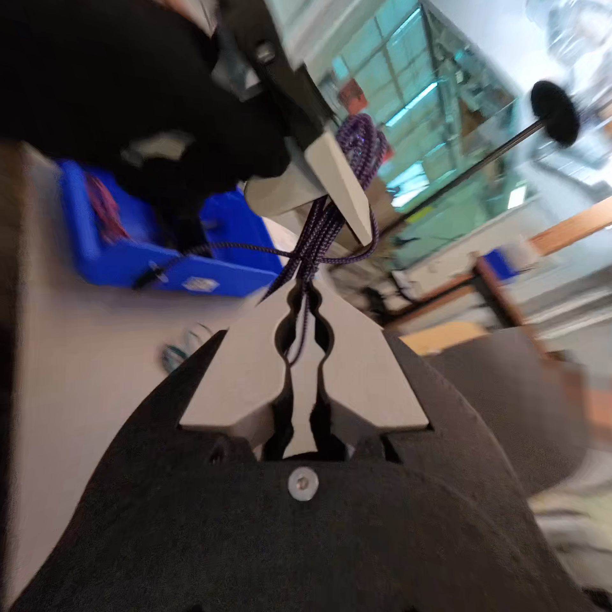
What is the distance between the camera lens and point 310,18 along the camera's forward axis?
3.888 meters

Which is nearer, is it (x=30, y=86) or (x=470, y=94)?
(x=30, y=86)

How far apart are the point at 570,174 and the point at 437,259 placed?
1635mm

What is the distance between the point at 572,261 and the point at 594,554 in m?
3.659

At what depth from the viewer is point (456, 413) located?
2.63 inches

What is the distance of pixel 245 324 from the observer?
9.7cm

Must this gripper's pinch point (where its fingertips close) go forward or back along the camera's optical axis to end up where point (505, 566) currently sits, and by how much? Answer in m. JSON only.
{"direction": "back", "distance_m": 0.112}

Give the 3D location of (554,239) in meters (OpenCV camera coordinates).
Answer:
(2.135, -0.568, 2.207)

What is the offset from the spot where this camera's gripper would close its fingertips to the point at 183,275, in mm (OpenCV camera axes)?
(-174, -28, 209)

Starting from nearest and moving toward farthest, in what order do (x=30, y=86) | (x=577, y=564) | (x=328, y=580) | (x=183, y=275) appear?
1. (x=328, y=580)
2. (x=30, y=86)
3. (x=183, y=275)
4. (x=577, y=564)

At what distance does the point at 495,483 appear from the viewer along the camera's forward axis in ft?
0.175

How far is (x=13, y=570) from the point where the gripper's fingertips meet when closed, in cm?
29.1

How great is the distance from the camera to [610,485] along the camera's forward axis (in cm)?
110.1

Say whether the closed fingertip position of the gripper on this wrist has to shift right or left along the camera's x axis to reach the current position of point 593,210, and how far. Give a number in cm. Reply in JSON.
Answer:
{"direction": "right", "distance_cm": 234.5}

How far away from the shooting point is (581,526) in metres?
3.185

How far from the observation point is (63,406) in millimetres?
243

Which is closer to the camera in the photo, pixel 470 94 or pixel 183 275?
pixel 183 275

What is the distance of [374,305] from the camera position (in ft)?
7.384

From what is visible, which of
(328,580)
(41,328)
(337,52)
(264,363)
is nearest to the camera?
(328,580)

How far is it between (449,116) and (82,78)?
6614 mm

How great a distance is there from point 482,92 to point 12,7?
5.770 m

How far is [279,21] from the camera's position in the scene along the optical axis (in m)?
3.853

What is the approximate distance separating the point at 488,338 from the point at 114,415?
2.279 ft

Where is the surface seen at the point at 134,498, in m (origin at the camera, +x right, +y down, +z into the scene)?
(-0.034, 0.038, 0.050)

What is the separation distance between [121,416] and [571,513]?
71.94 inches

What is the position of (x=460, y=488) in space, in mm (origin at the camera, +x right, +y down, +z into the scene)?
(31, 37, 52)

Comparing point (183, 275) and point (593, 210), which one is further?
point (593, 210)
